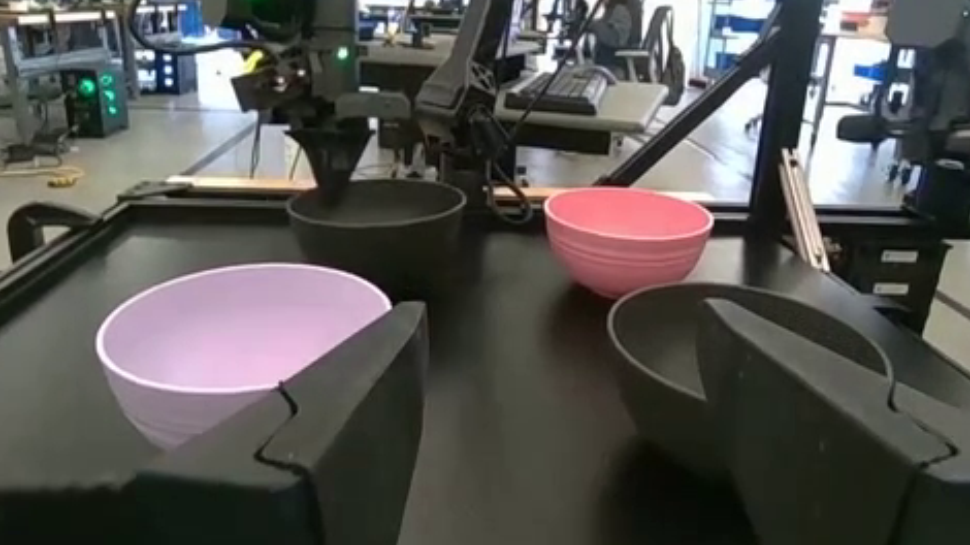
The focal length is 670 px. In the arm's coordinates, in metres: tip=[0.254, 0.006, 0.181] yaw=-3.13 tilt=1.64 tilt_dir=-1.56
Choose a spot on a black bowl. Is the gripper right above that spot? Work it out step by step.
Black bowl: at (382, 236)
Where the gripper would land: below the picture
Offset right in the picture ~ -0.102 m
Offset up in the picture ~ 0.405 m
Picture right, in the arm's axes = (cos(yaw), sin(yaw)) = (cos(-3.13), sin(-3.13)) = (-1.000, -0.012)
Picture up, in the arm's axes = (-sin(yaw), cos(yaw)) = (0.012, -1.000)
Move = offset right * picture right + offset up * picture up = -0.102 * (-1.000, -0.012) + 0.405 * (0.012, -1.000) = (0.107, -0.404) m
Target = tip + move = (0.254, 0.006) + (0.107, -0.404) = (0.361, -0.398) m
Length of the move = sqrt(0.107**2 + (-0.404)**2) = 0.418 m
Lined up (within 0.02 m)? 0.418 >= 0.02, so no
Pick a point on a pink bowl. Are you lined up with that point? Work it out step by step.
Pink bowl: at (638, 261)
Where the gripper would land: below the picture
Offset right in the picture ~ 0.104 m
Offset up in the picture ~ 0.414 m
Picture right, in the arm's axes = (cos(yaw), sin(yaw)) = (cos(-3.13), sin(-3.13)) = (-1.000, -0.012)
Picture up, in the arm's axes = (-sin(yaw), cos(yaw)) = (0.012, -1.000)
Move = offset right * picture right + offset up * picture up = 0.104 * (-1.000, -0.012) + 0.414 * (0.012, -1.000) = (-0.099, -0.415) m
Target = tip + move = (0.254, 0.006) + (-0.099, -0.415) = (0.155, -0.409) m
Length of the move = sqrt((-0.099)**2 + (-0.415)**2) = 0.427 m
Lined up (within 0.02 m)? 0.427 >= 0.02, so no
